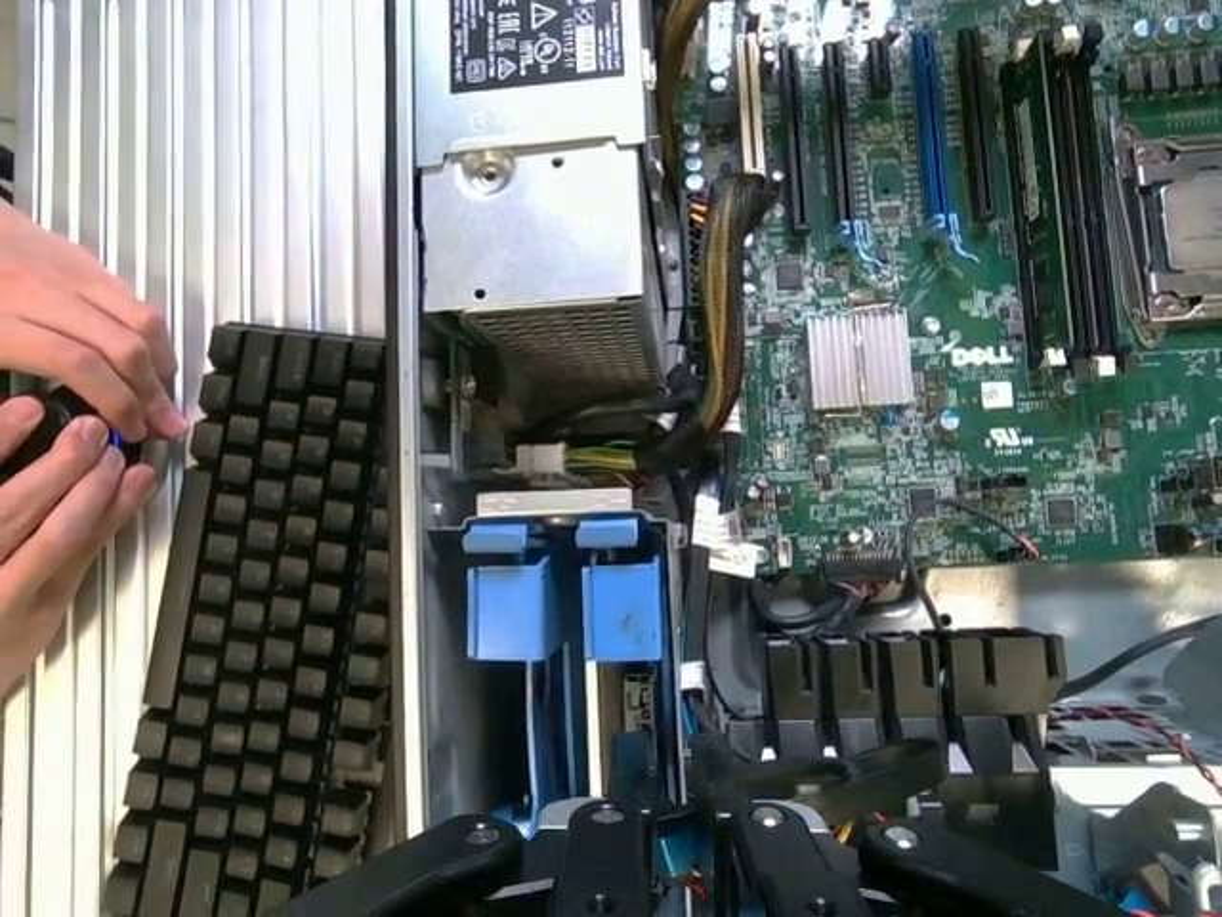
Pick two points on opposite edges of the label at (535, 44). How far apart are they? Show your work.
True span ~ 5.1 cm
Endpoints: (450, 46), (622, 43)
Apparent span = sqrt((622 - 450)**2 + (46 - 43)**2) = 172 px
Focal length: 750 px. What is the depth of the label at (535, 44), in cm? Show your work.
Distance = focal length * true span / apparent span = 750 * 5.1 / 172 = 22.2 cm
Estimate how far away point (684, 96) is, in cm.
36.3
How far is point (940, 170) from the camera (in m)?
0.34
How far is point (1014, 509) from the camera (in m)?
0.33
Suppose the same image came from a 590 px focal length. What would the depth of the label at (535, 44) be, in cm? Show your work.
Distance = focal length * true span / apparent span = 590 * 5.1 / 172 = 17.5 cm
